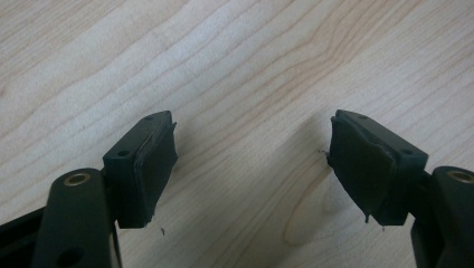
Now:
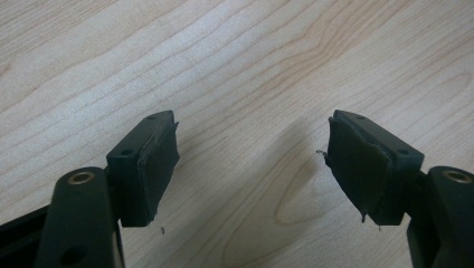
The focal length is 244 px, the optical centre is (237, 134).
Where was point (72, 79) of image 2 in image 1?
[67, 101]
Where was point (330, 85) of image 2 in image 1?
[340, 94]
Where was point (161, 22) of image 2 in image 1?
[156, 34]
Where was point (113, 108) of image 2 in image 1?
[111, 130]
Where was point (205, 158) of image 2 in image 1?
[208, 178]
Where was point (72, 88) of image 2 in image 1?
[68, 110]
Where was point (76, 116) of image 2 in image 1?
[74, 140]
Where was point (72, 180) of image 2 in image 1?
on the gripper
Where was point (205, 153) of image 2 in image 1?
[208, 173]
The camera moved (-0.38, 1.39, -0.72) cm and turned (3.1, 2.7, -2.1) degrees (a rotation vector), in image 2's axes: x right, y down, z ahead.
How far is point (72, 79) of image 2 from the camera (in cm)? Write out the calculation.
In image 1: (67, 101)
Lens distortion: small
Without the rotation = (67, 101) rotated by (-3.1, -2.7, 2.1) degrees = (52, 107)
Disparity in y = 107 - 79 = 28 px
Pixels from centre = 107 - 134 = -27 px
Depth = (focal length · move down - pixels from centre · move ahead) / disparity = (244 · 1.39 - (-27) · (-0.72)) / 28 = (339.16 - 19.44) / 28 = 319.72 / 28 = 11.4 cm
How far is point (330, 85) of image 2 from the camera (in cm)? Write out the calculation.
In image 1: (340, 94)
Lens distortion: small
Without the rotation = (340, 94) rotated by (-3.1, -2.7, 2.1) degrees = (327, 112)
Disparity in y = 112 - 85 = 27 px
Pixels from centre = 112 - 134 = -22 px
Depth = (focal length · move down - pixels from centre · move ahead) / disparity = (244 · 1.39 - (-22) · (-0.72)) / 27 = (339.16 - 15.84) / 27 = 323.32 / 27 = 12.0 cm
